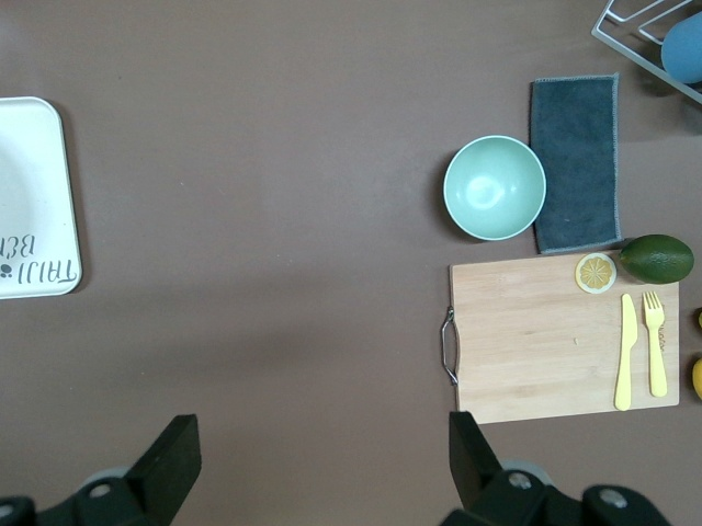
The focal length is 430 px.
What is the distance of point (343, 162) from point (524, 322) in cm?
34.1

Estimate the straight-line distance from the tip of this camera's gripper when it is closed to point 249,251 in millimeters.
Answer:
456

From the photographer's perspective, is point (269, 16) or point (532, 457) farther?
point (532, 457)

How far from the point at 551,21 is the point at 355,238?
0.399 meters

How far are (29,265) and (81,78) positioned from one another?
10.54 inches

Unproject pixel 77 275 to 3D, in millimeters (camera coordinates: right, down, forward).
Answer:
(-384, 15, 585)

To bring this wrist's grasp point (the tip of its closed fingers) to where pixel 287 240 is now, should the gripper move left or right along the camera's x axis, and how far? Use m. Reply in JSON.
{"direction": "left", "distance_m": 0.081}

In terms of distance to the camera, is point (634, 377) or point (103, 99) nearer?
point (103, 99)

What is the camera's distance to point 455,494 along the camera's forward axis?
63.4 centimetres

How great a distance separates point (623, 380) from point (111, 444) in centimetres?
75.3

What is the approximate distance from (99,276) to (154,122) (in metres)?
0.228

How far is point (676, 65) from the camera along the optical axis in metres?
0.530

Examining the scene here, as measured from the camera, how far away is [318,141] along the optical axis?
0.581 m

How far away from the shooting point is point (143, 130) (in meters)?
0.574

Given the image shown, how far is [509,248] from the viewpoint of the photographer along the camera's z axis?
60.2 centimetres

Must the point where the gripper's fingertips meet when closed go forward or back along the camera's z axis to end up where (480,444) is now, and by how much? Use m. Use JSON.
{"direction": "back", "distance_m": 0.041}

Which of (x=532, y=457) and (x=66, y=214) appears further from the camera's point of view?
(x=532, y=457)

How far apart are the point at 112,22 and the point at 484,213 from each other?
0.560m

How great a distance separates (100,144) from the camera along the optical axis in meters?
0.575

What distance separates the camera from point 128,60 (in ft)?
1.854

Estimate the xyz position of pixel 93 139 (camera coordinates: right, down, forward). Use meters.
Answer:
(-0.354, -0.171, 0.574)

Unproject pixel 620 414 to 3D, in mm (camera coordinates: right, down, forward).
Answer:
(397, 224, 626)

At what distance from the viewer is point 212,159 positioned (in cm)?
58.0

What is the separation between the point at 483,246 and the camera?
0.601 metres

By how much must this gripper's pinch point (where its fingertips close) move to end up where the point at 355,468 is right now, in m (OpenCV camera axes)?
(0.014, 0.243, 0.463)
